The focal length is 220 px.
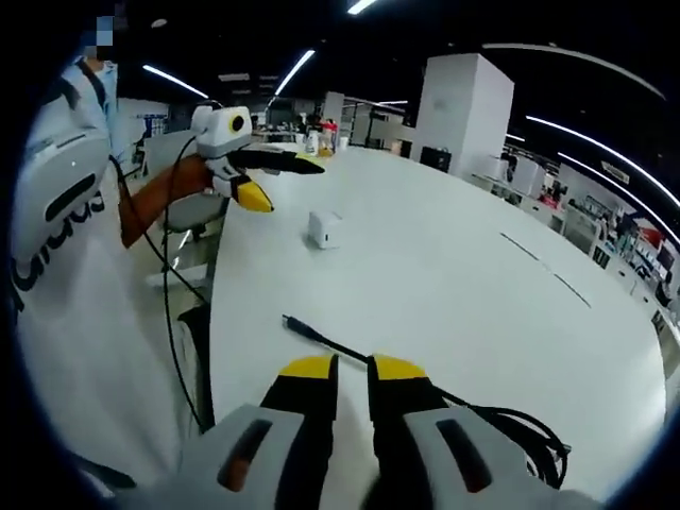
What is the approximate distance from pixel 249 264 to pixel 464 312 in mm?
239

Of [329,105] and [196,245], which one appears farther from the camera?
[329,105]

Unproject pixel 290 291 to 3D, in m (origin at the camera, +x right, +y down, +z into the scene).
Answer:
(-0.058, 0.031, 0.205)

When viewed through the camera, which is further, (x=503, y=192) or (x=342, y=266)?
(x=503, y=192)

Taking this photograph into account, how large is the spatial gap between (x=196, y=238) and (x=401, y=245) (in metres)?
1.575

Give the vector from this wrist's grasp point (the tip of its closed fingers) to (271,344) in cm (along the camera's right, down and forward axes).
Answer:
(-7.2, 0.9, 2.4)

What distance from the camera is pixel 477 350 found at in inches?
6.62

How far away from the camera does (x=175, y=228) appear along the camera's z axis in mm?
939

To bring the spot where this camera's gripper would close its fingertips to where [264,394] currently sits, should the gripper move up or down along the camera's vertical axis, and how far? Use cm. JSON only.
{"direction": "down", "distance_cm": 3.2}

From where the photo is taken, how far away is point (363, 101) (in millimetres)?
5579

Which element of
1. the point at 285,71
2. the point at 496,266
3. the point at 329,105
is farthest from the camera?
the point at 329,105

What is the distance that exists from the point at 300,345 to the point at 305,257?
0.122 meters

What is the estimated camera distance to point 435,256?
1.001 feet

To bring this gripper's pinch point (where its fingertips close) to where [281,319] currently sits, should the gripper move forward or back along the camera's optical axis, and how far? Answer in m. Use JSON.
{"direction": "forward", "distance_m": 0.047}

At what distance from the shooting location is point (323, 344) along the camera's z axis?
0.527 ft

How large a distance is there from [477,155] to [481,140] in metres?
0.237

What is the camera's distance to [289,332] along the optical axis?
165mm

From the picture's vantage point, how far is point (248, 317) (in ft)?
0.554

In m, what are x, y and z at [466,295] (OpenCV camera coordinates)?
(0.135, 0.044, 0.237)

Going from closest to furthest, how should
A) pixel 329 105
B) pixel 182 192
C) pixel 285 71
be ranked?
pixel 182 192 < pixel 285 71 < pixel 329 105

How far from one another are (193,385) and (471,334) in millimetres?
404

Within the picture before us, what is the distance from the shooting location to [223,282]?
198 mm

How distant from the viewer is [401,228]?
1.222 feet

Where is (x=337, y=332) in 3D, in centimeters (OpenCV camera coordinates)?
(-1.2, 5.9, 17.3)

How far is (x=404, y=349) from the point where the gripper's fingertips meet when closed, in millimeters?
52

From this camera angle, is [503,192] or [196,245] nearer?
[196,245]

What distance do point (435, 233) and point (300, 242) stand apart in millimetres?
237
